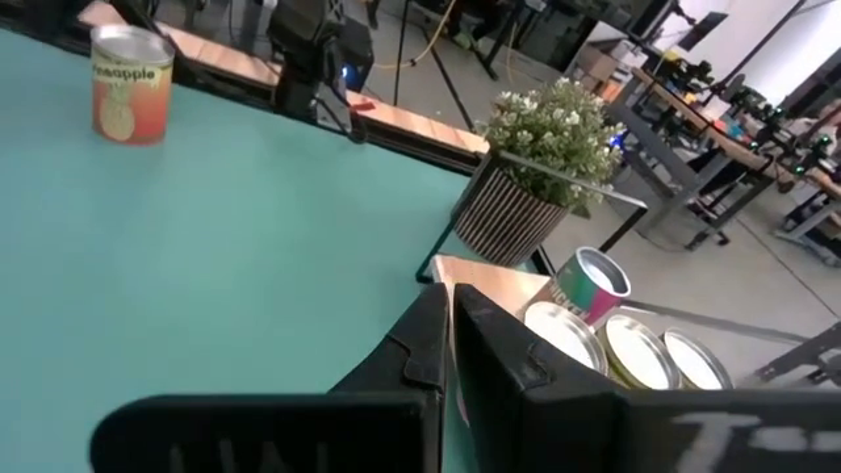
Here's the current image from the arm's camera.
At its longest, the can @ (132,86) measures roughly 4.5 inches.
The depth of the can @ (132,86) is 15.5 inches.
